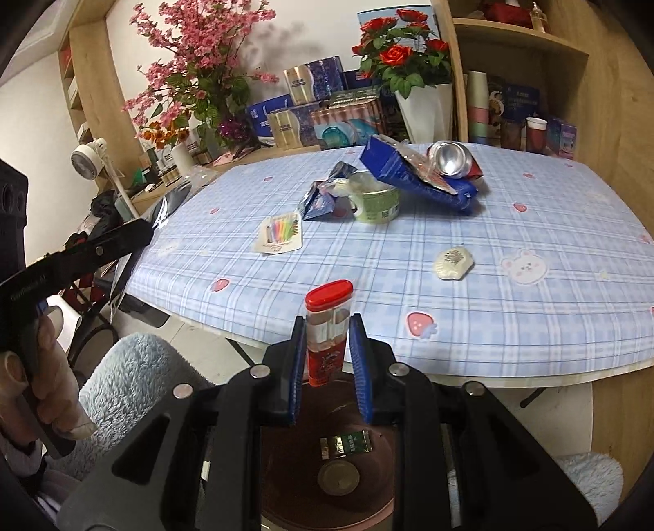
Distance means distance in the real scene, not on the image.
1. Give me the direct distance from the spot at pixel column 256, row 132 to the spot at pixel column 457, row 346. Round it. Don't use digits.
One hundred nineteen centimetres
2. Can you tell me which is farther away, the spot at pixel column 457, row 346 or the spot at pixel column 484, row 134?
The spot at pixel column 484, row 134
3. What's the range from the camera to the spot at pixel column 265, row 423? Round it. Don't use digits.
Six centimetres
4. I want to know how far the spot at pixel column 422, row 386 is from the camera. Round it. Don't use digits.
Seven centimetres
5. What is the depth value of the spot at pixel column 256, row 132? Round it. Don't use digits.
One hundred five centimetres
6. Depth of the spot at pixel column 200, row 308 from the viewer? Round it. Don't use digits.
Thirty-one centimetres
7. What's the distance between the spot at pixel column 265, row 423 and the spot at pixel column 422, row 386? Round it. Don't use digits.
Five centimetres
8. Give an estimate of the distance between the spot at pixel column 407, row 259 and the spot at pixel column 200, row 308. Round it. Don't use digits.
Twenty-eight centimetres
